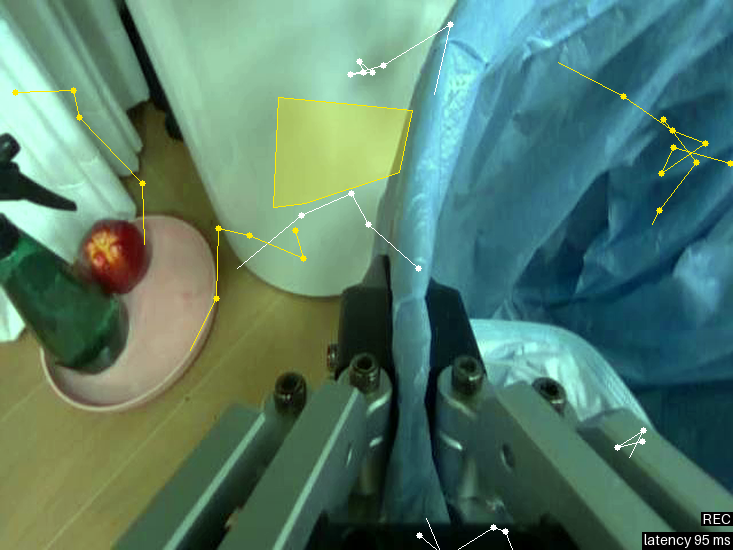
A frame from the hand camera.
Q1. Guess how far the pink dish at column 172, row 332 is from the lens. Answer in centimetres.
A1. 50.0

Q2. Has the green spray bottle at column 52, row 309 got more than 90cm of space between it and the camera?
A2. no

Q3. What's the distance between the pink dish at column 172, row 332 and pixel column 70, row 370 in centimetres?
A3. 12.2

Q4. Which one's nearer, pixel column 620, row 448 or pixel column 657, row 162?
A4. pixel column 620, row 448

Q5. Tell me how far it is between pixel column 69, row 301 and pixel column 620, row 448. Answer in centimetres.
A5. 51.7

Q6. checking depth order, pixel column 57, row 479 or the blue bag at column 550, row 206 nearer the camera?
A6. blue bag at column 550, row 206

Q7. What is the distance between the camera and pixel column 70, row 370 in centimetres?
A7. 46.7

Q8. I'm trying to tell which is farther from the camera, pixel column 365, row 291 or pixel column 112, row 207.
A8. pixel column 112, row 207

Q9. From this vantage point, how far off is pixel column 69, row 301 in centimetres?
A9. 41.8

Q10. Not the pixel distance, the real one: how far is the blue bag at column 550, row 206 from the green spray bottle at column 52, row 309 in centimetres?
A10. 49.4

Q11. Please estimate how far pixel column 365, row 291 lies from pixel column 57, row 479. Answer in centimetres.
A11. 50.8

